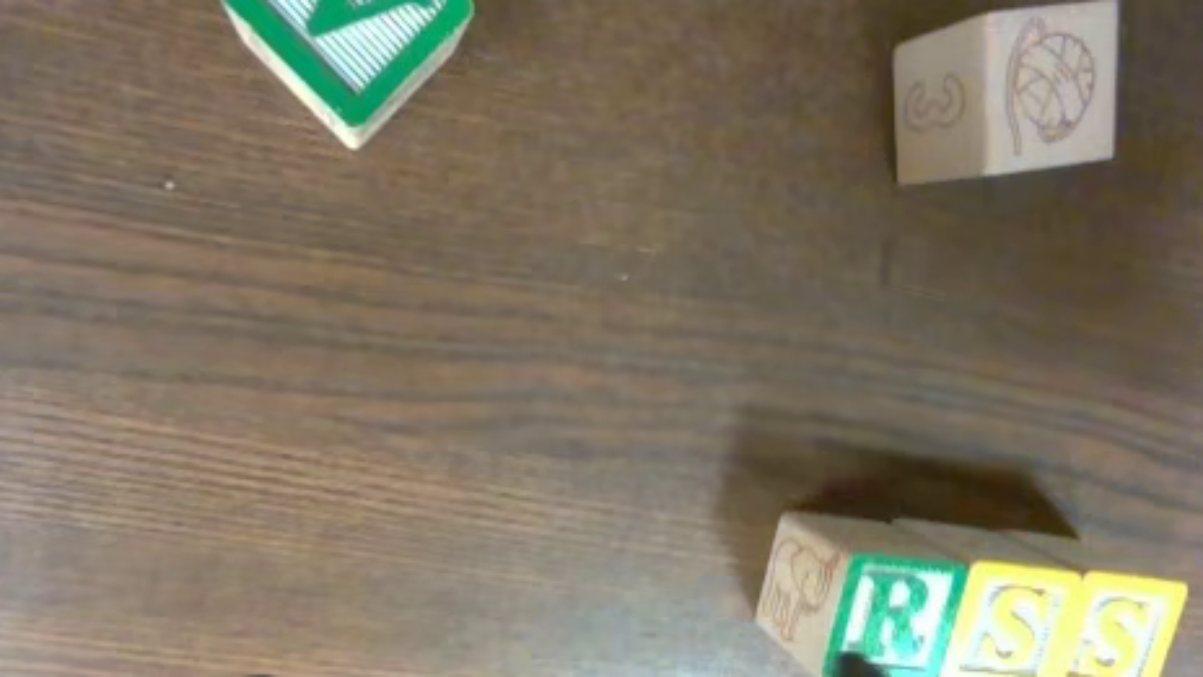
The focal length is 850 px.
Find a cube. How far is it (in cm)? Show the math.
Position in the image: (862, 587)
Opposite edges: (765, 579), (951, 624)
Apparent size = sqrt((951 - 765)^2 + (624 - 579)^2) = 191 px
True size: about 4.1 cm
Distance = focal length * true size / apparent size = 850 * 4.1 / 191 = 18.2 cm
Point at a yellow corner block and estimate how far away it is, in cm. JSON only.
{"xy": [1012, 641], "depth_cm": 18.9}
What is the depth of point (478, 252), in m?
0.179
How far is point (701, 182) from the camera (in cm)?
18.6
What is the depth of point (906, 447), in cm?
20.9
